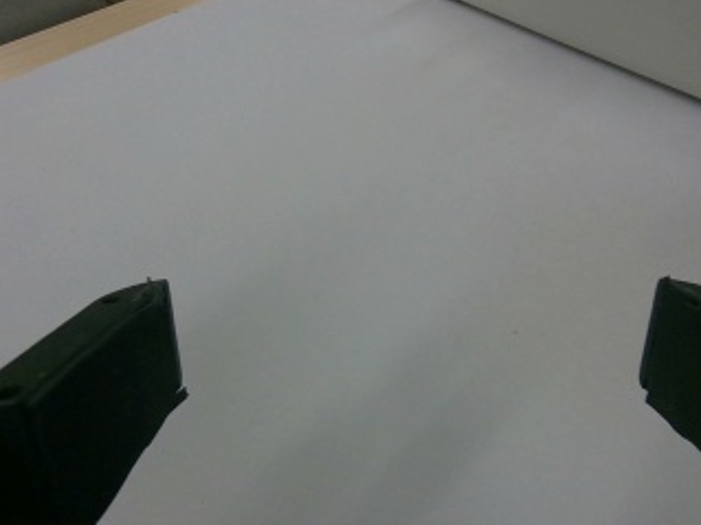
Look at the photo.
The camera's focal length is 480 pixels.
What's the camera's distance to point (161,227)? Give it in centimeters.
24.9 centimeters
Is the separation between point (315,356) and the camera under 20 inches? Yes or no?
yes
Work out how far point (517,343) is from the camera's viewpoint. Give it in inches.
8.0 inches
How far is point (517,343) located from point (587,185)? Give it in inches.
4.4 inches
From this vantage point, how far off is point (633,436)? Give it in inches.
7.0 inches
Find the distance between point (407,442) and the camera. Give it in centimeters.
18.0 centimeters
